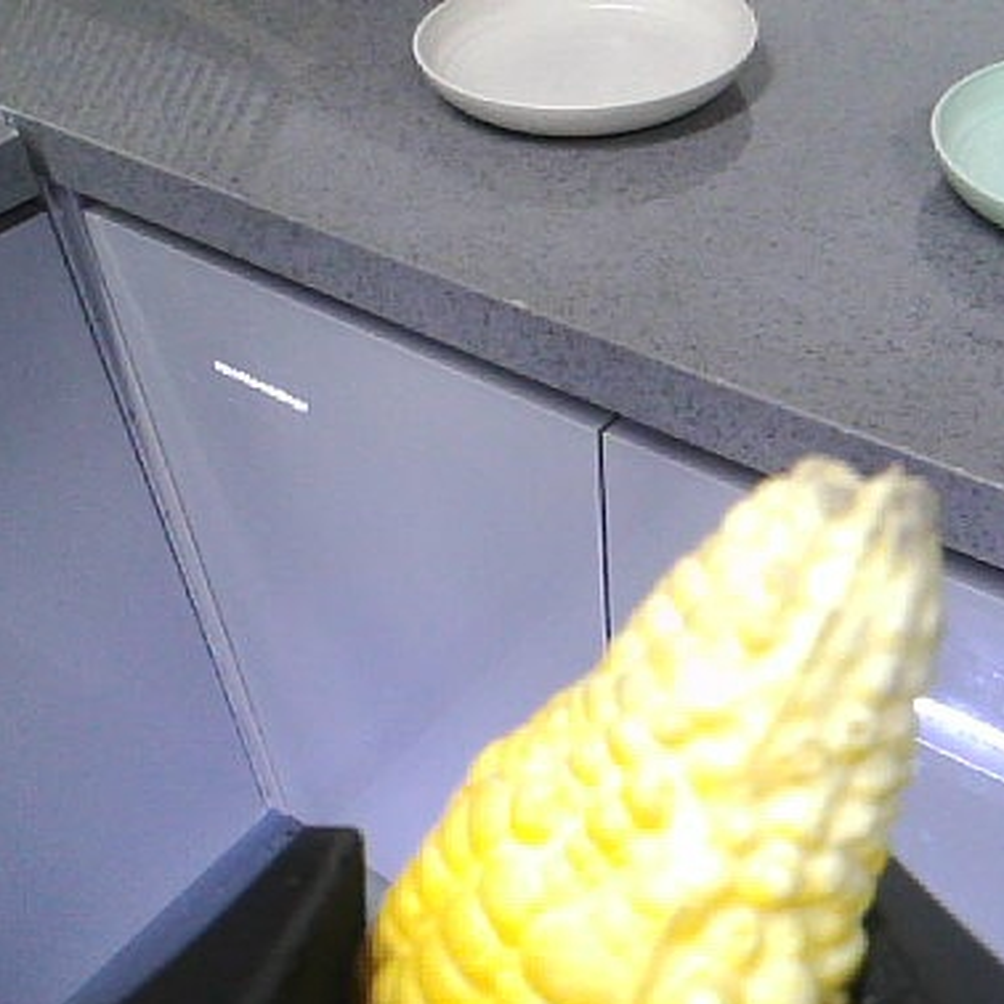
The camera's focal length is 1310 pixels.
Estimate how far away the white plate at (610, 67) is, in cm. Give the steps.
Actual size ≈ 18.6 cm
Edges: (420, 67), (739, 67)
Size in pixels = 739 - 420 = 319 px
Distance = focal length × actual size / size in pixels = 1310 × 18.6 / 319 = 76.4 cm
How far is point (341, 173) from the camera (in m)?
0.743
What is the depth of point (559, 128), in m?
0.732
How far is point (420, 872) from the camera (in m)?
0.098
